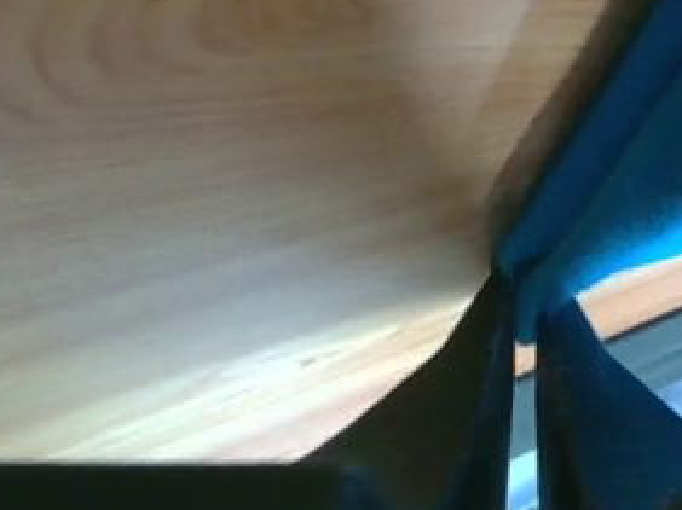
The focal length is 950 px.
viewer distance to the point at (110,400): 127 mm
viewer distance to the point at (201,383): 136 mm
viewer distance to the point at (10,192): 74 mm
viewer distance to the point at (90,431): 135 mm
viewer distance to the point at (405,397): 97 mm
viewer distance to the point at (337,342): 144 mm
